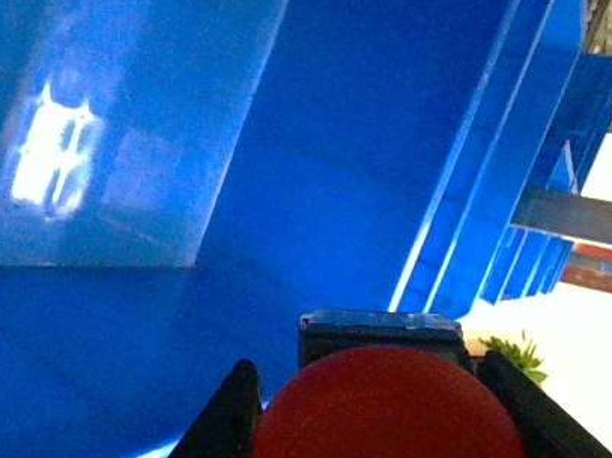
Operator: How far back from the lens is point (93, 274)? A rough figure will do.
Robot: 37 cm
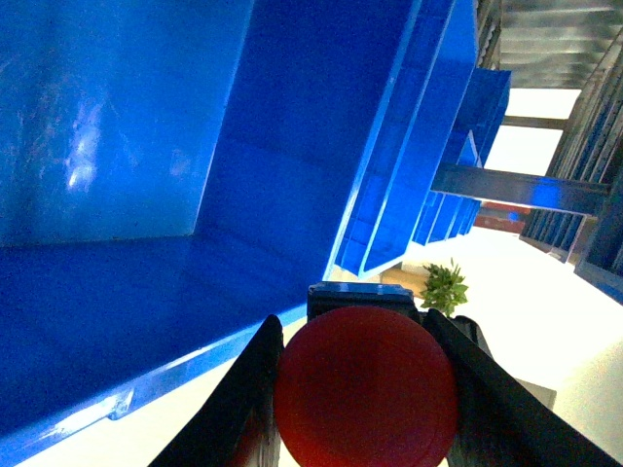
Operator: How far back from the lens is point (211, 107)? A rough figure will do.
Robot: 39 cm
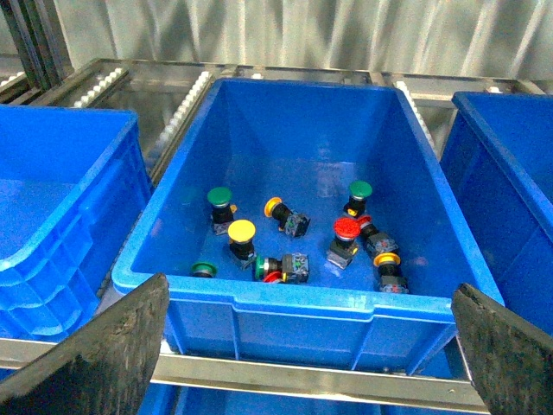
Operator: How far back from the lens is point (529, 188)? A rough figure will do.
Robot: 42 cm
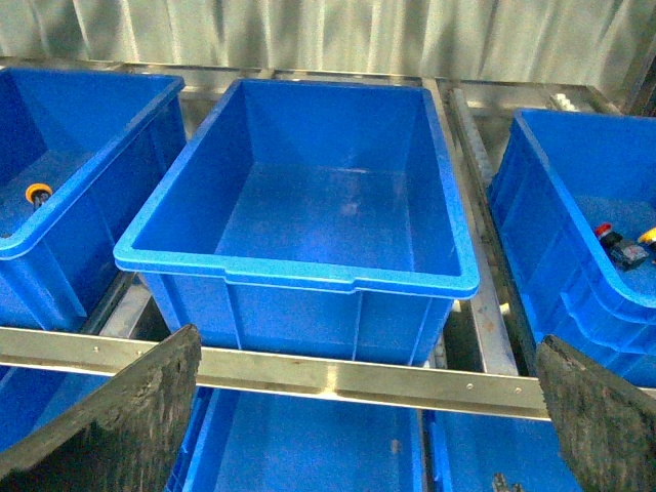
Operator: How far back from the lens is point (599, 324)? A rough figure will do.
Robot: 40 cm
